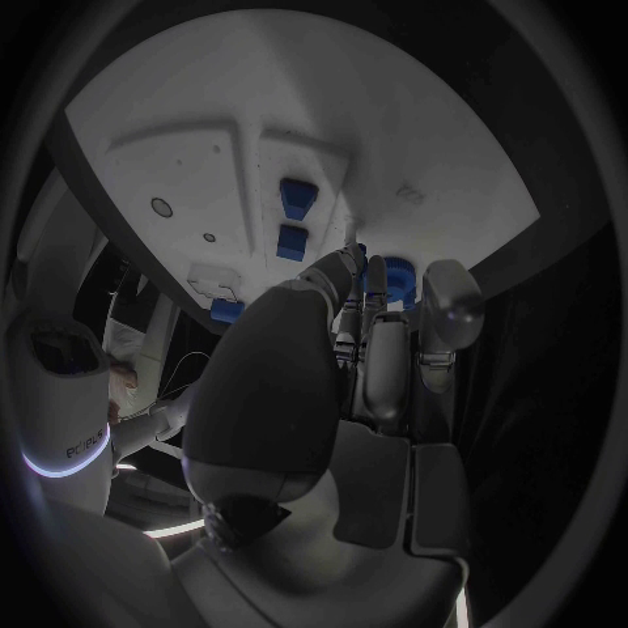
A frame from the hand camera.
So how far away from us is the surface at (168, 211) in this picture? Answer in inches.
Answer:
approx. 4.5 inches
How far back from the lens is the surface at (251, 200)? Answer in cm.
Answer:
approx. 12.1 centimetres
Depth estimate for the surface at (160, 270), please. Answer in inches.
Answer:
approx. 9.4 inches
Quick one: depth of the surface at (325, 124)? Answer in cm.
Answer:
approx. 7.4 centimetres
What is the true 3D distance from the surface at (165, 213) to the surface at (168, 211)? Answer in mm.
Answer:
approx. 6 millimetres
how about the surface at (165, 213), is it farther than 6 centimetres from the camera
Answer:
yes
